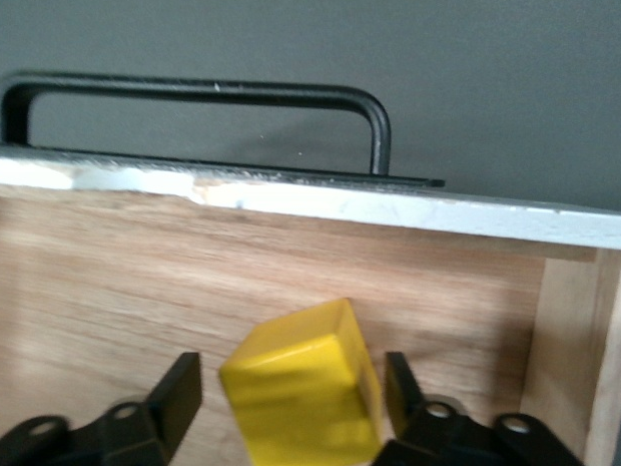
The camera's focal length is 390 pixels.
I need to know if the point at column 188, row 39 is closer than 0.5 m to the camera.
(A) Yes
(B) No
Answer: A
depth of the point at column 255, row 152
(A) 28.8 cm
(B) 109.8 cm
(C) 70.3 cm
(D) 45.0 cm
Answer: A
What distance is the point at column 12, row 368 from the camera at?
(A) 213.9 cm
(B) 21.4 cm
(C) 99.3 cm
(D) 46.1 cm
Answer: B
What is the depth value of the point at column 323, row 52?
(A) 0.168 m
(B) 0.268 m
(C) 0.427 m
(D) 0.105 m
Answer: B
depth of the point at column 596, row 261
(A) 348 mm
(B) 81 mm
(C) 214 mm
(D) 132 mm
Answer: D
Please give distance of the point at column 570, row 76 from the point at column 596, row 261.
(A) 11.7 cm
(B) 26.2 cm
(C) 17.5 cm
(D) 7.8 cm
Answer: C
